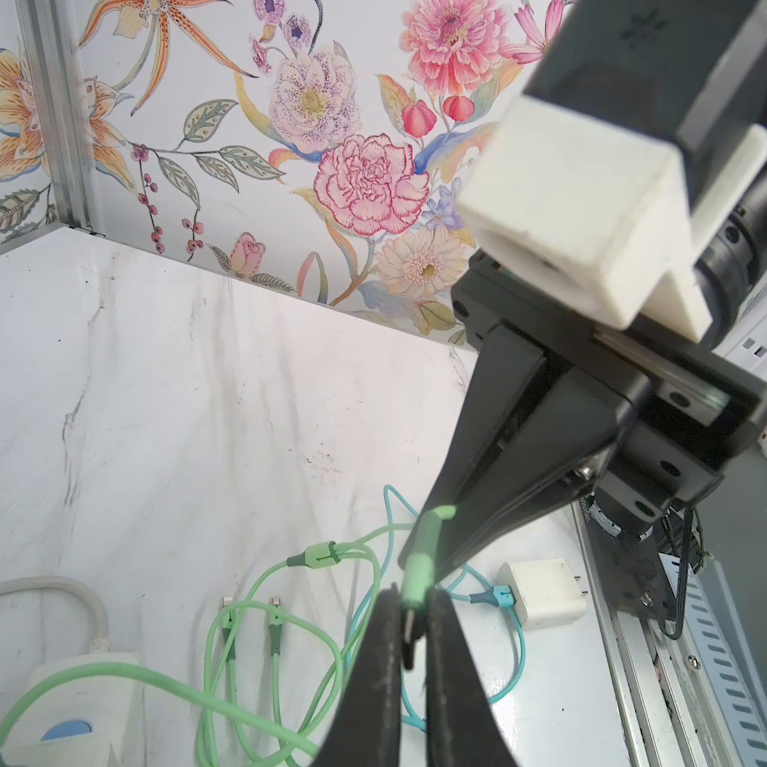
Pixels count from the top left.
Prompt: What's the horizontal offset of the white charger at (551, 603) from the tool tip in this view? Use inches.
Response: 4.3 right

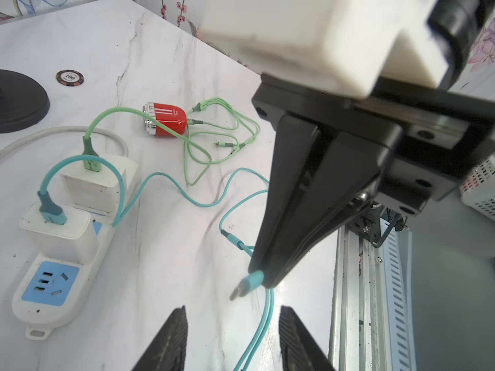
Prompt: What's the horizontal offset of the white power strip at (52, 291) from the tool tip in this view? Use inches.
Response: 6.6 left

